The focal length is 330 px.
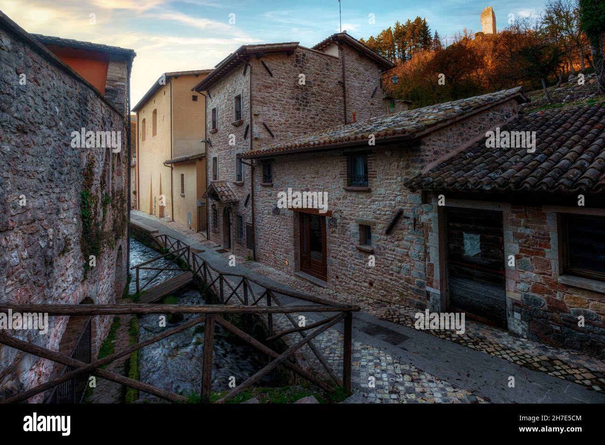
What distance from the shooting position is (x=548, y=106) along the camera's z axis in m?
16.2

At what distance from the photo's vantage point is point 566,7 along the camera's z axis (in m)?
20.1

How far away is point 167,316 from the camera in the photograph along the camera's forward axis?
1034 cm

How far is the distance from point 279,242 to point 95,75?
7.67 meters

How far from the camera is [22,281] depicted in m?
3.41

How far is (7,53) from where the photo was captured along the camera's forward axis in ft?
10.5

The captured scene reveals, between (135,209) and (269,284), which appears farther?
(135,209)

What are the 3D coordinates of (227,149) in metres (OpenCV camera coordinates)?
(-3.57, -3.48, 15.91)

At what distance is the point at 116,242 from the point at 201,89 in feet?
38.5

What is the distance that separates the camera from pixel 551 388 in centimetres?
457

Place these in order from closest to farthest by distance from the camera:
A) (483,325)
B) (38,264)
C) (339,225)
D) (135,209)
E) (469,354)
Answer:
(38,264) → (469,354) → (483,325) → (339,225) → (135,209)

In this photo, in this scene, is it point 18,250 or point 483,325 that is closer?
point 18,250

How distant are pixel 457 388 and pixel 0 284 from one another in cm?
549

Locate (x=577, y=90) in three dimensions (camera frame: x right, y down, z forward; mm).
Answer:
(14448, -6961, 17500)

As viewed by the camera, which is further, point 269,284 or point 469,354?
point 269,284

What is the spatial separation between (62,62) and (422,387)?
6.60 m

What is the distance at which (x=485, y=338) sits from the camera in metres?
6.16

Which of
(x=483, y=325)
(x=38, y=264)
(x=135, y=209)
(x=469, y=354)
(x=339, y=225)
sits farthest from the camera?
(x=135, y=209)

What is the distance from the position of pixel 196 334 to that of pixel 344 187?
5.65 m

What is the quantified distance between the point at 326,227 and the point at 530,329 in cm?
579

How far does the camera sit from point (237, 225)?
1530 cm

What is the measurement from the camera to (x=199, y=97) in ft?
73.0

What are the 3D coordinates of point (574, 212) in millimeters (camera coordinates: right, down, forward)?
(4293, -158, 5262)
